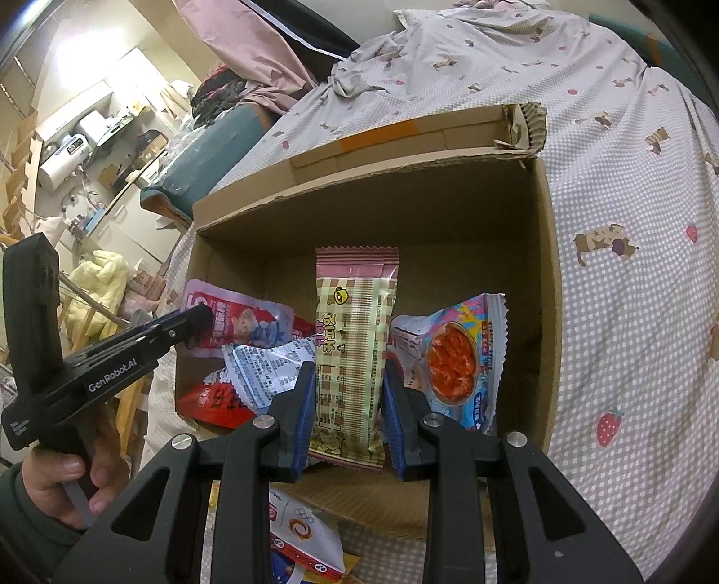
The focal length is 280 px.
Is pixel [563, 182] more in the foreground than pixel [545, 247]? no
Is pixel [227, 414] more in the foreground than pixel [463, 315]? no
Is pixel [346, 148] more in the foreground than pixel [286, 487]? no
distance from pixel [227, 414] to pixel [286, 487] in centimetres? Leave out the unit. 7.8
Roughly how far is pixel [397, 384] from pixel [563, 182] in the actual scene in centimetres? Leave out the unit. 30.4
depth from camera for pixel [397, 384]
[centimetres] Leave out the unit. 9.9
